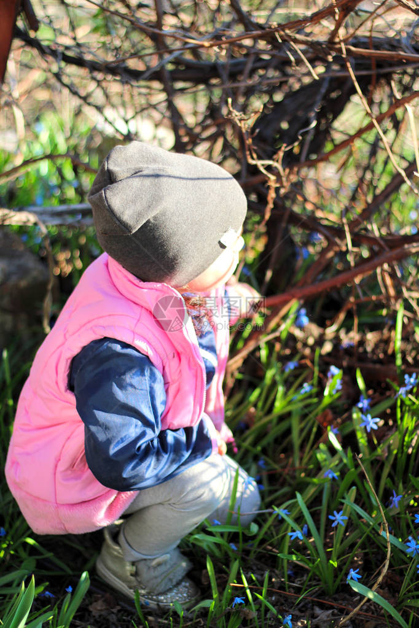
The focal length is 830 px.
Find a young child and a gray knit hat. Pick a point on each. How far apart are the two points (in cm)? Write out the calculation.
Young child: pixel (140, 377), depth ≈ 100.4 cm
Gray knit hat: pixel (164, 211), depth ≈ 98.9 cm
Difference across the image ≈ 20.3 cm
Depth difference = 100.4 - 98.9 = 1.5 cm
Distance = √(difference across the image² + depth difference²) = √(20.3² + 1.5²) = 20.4 cm
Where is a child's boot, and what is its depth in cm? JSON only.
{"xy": [147, 573], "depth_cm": 116.0}
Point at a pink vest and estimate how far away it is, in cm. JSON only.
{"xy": [54, 408], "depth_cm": 108.4}
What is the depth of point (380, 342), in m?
1.459
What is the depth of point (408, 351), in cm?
141.1
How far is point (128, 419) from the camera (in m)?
0.994
